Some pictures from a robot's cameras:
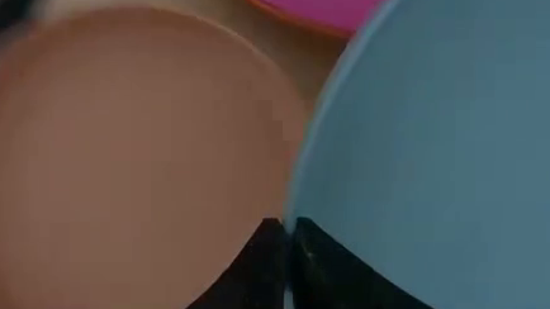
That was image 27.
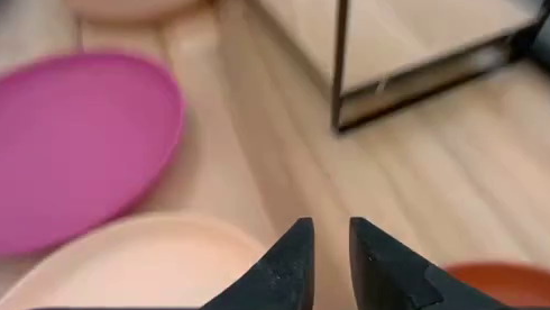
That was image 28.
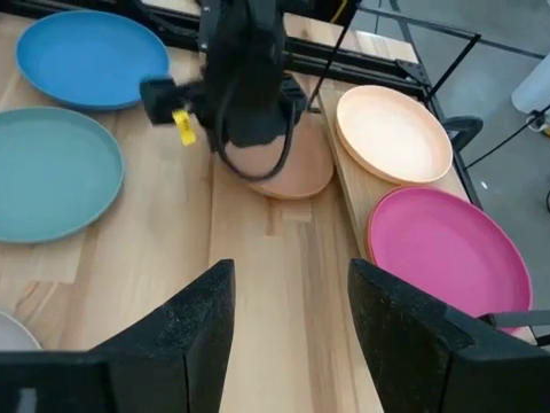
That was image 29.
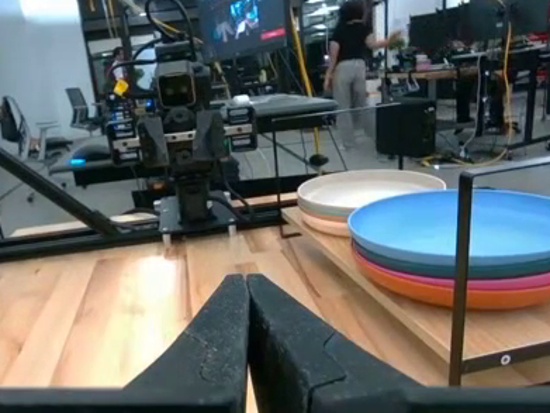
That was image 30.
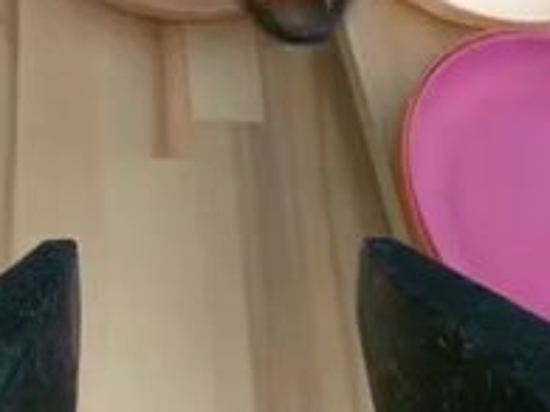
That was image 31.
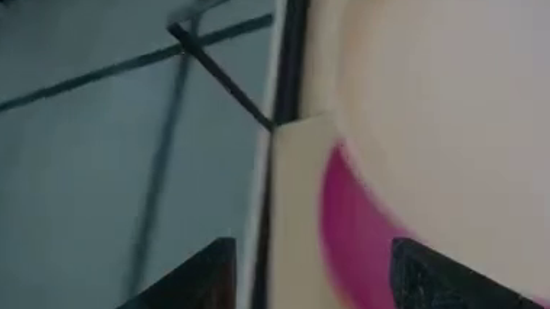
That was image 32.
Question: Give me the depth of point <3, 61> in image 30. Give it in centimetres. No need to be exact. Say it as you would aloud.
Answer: three hundred seventy-seven centimetres

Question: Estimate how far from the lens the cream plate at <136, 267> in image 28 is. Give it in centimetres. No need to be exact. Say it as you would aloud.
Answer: twenty-four centimetres

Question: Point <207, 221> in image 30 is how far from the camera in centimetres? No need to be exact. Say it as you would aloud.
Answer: seventy-three centimetres

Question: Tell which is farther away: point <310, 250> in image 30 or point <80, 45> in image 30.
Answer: point <80, 45> in image 30

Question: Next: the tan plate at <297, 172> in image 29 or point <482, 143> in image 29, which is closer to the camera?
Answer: the tan plate at <297, 172> in image 29

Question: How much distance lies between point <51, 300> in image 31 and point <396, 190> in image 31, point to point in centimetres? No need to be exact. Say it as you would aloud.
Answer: thirty-six centimetres

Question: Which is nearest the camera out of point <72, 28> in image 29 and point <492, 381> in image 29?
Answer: point <492, 381> in image 29

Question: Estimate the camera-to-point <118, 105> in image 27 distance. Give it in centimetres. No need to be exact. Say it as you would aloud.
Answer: twenty-one centimetres

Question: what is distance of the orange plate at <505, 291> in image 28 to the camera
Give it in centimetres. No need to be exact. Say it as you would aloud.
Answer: nineteen centimetres

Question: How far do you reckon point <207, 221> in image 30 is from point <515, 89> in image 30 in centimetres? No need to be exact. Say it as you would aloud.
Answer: four hundred nine centimetres

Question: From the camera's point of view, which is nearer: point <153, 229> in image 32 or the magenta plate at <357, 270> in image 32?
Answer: the magenta plate at <357, 270> in image 32

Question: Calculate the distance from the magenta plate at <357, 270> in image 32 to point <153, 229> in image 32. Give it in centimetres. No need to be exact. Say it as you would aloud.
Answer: one hundred forty-eight centimetres

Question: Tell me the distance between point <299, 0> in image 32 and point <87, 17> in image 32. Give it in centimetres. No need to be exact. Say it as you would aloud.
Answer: two hundred forty-six centimetres

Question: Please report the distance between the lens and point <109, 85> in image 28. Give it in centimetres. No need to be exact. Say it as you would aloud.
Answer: thirty-four centimetres

